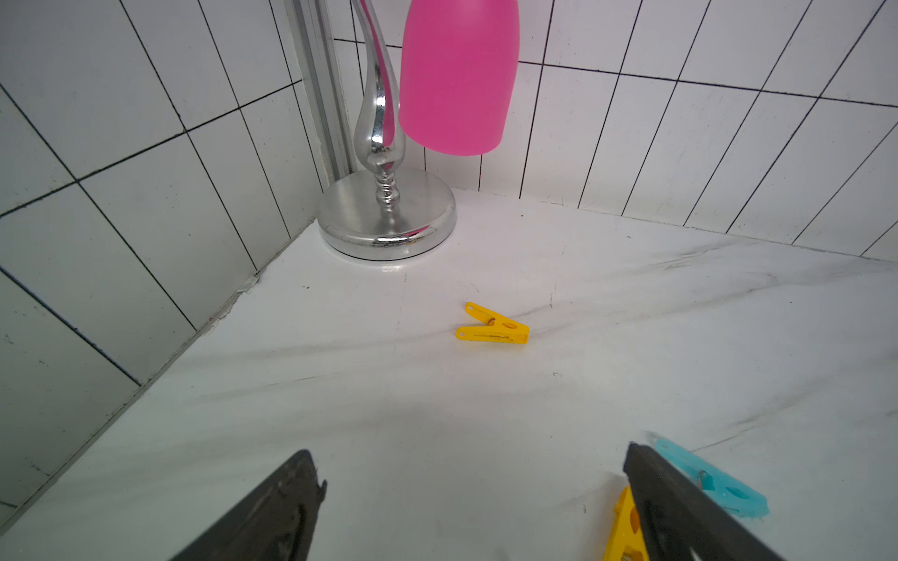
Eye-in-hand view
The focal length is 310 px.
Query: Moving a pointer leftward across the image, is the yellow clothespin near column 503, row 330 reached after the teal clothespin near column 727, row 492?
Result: Yes
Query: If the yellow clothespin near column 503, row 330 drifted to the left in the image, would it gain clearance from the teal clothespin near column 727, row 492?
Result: Yes
